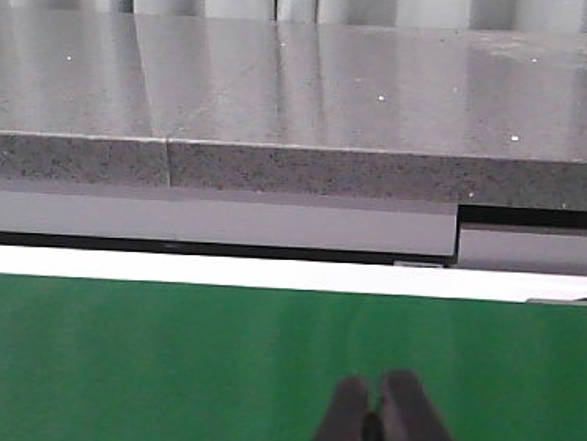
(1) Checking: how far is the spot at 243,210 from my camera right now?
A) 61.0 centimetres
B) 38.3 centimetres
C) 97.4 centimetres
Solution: A) 61.0 centimetres
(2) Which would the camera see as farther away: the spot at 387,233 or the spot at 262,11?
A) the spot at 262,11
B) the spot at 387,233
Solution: A) the spot at 262,11
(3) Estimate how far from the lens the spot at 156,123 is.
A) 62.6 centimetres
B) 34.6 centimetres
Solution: A) 62.6 centimetres
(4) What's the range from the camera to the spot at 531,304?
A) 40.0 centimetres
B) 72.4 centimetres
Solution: A) 40.0 centimetres
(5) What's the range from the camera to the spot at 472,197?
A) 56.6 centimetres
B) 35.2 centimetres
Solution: A) 56.6 centimetres
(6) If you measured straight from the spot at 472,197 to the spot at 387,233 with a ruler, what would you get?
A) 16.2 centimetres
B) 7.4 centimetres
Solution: B) 7.4 centimetres
